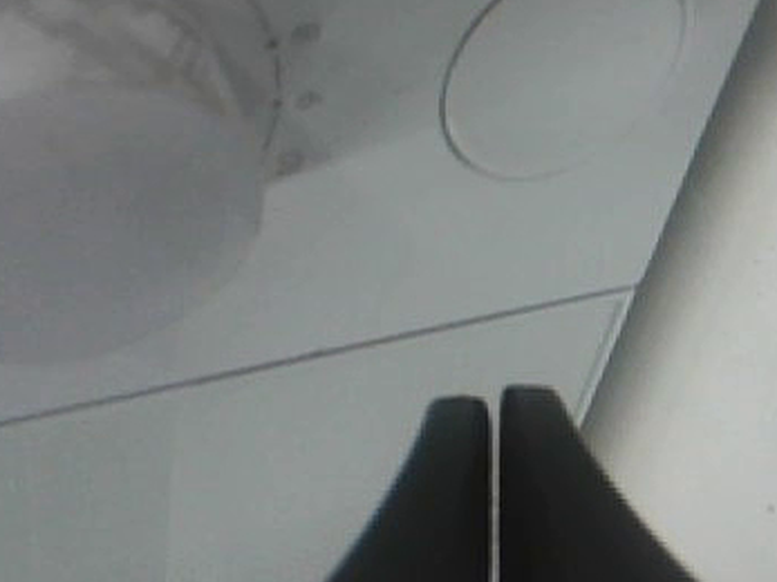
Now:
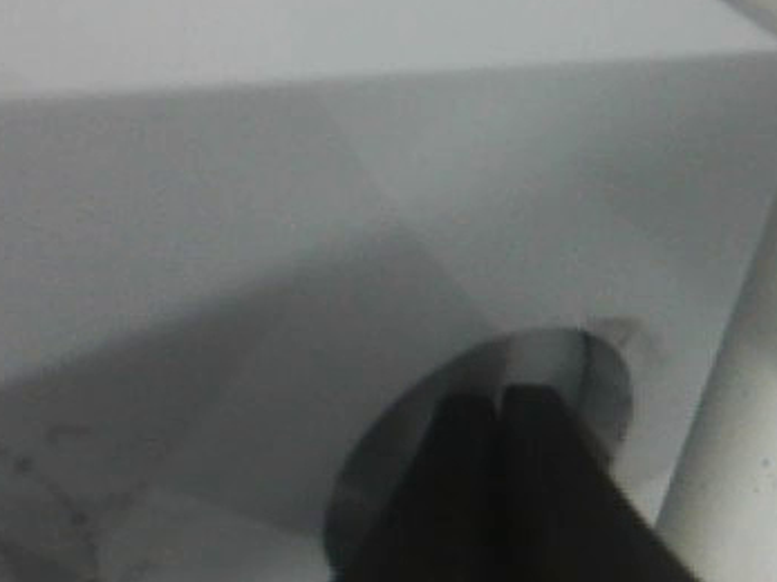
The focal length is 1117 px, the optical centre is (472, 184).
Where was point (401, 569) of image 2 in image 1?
on the gripper
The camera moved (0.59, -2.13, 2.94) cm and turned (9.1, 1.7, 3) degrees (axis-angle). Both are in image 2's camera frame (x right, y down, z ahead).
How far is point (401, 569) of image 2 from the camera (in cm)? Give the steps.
Match in image 1: it moves with the camera, so can't triangulate
Estimated depth ≈ 8.3 cm
